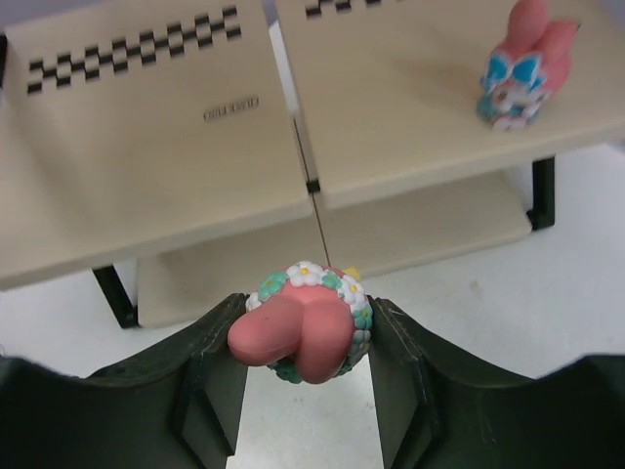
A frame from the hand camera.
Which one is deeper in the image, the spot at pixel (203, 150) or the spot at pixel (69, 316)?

the spot at pixel (69, 316)

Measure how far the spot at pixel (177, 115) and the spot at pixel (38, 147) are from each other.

approximately 0.110 m

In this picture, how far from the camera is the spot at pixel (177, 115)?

approximately 0.284 m

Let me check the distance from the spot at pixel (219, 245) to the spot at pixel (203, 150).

approximately 0.209 m

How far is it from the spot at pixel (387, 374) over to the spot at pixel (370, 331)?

approximately 0.025 m

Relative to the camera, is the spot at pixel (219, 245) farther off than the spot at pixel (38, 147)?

yes

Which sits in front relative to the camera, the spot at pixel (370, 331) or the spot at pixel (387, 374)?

the spot at pixel (387, 374)

